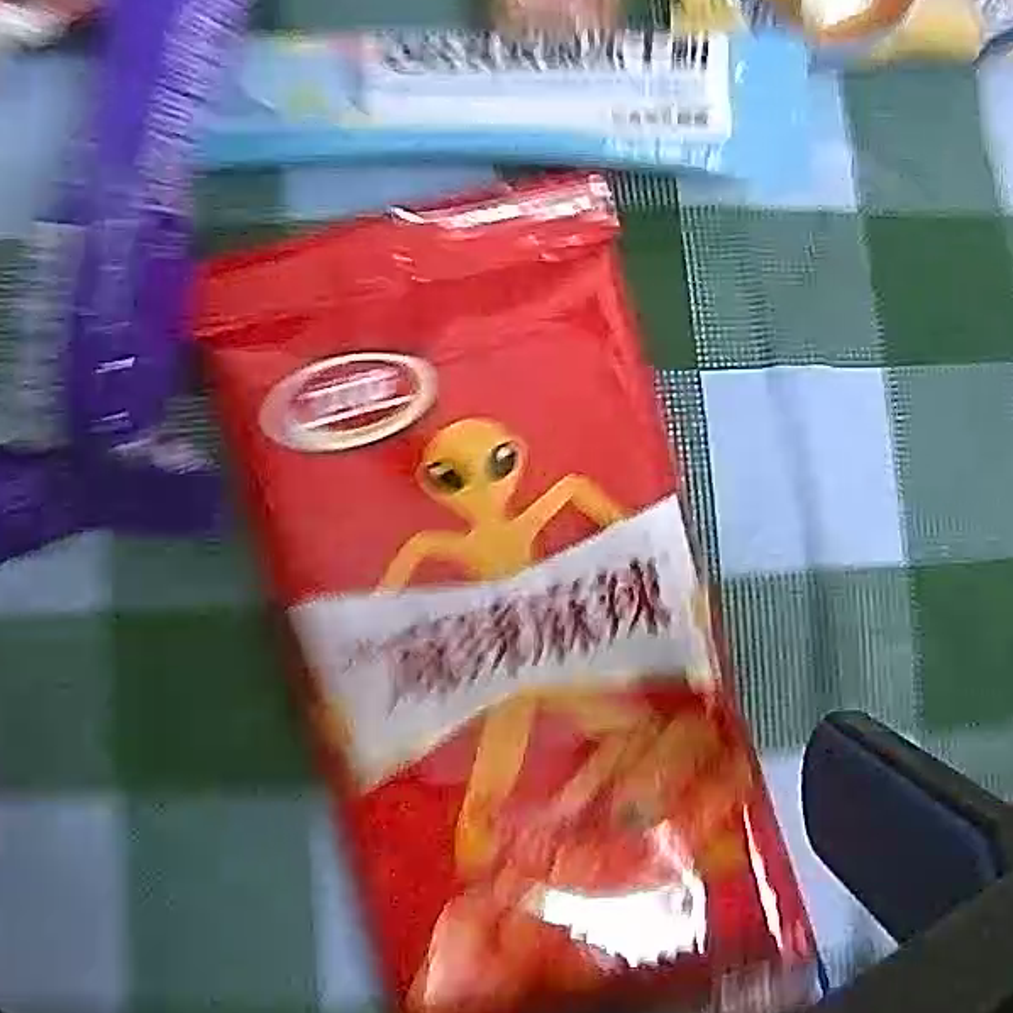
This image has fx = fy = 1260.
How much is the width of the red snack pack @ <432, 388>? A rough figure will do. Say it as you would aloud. five centimetres
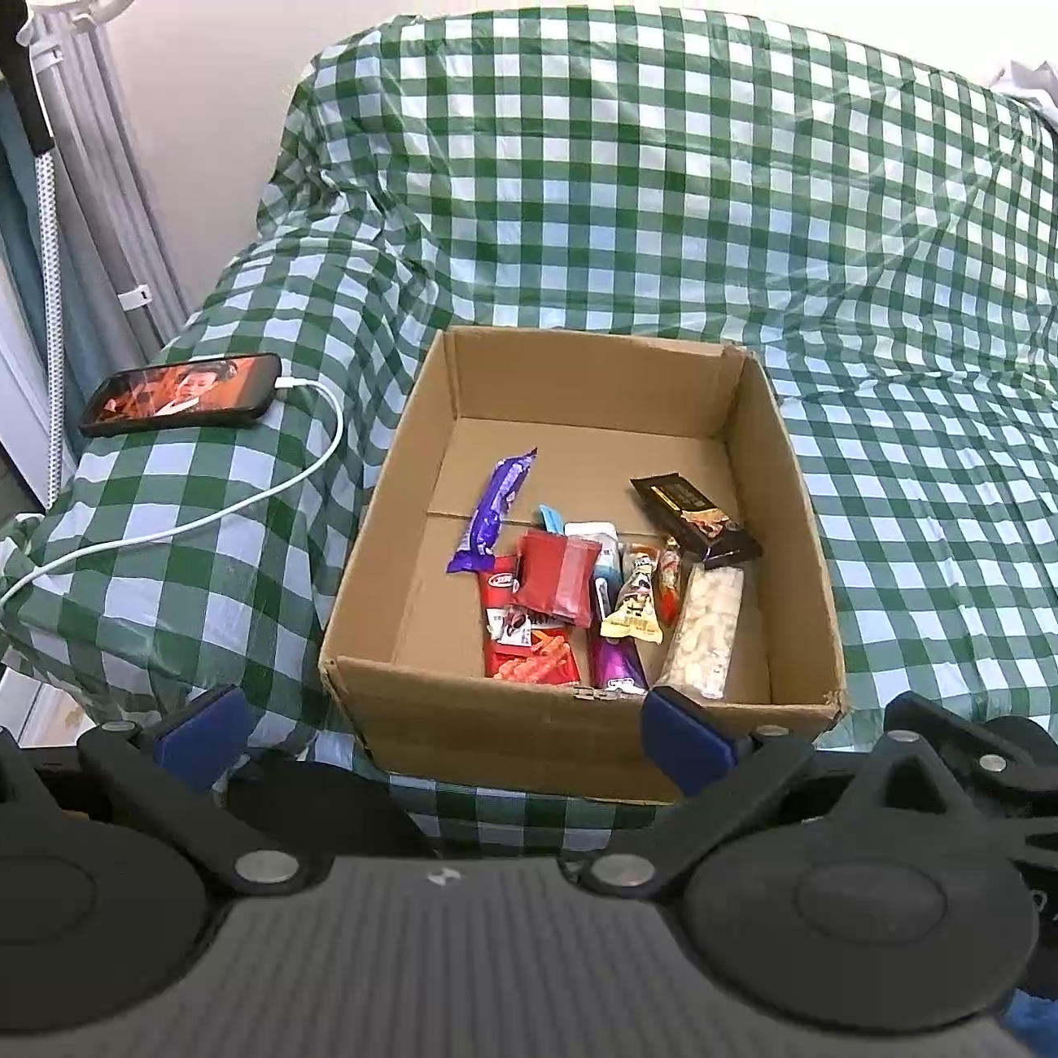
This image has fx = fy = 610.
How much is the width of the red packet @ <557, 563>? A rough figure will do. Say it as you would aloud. five centimetres
